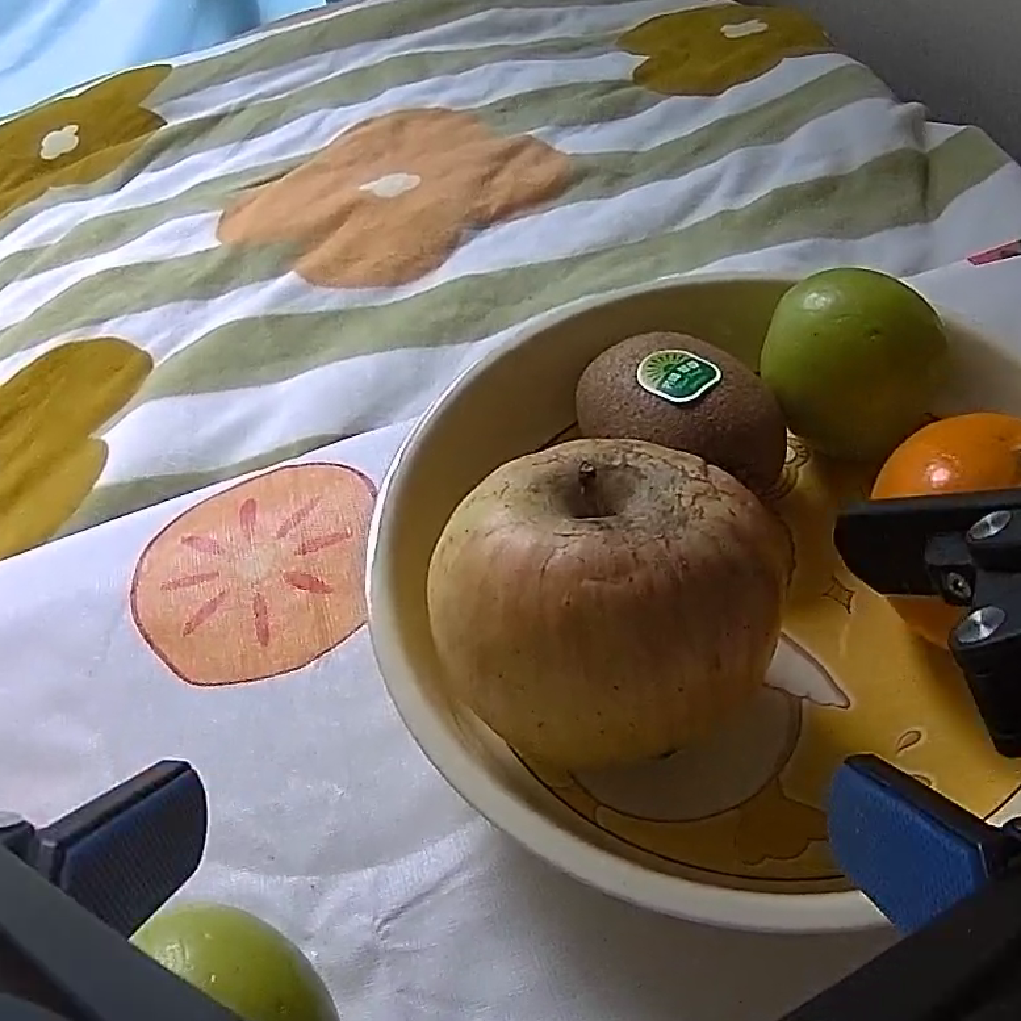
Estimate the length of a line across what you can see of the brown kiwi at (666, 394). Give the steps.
Physical size: about 5.6 cm
Opposite edges: (586, 368), (786, 435)
Apparent size = sqrt((786 - 586)^2 + (435 - 368)^2) = 211 px
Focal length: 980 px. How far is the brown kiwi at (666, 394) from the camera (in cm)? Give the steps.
Distance = focal length * physical size / apparent size = 980 * 5.6 / 211 = 26.0 cm
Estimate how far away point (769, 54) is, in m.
0.839
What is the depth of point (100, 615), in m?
0.278
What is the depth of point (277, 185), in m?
0.803
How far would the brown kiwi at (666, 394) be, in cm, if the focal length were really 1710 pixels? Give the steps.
Distance = focal length * physical size / apparent size = 1710 * 5.6 / 211 = 45.4 cm
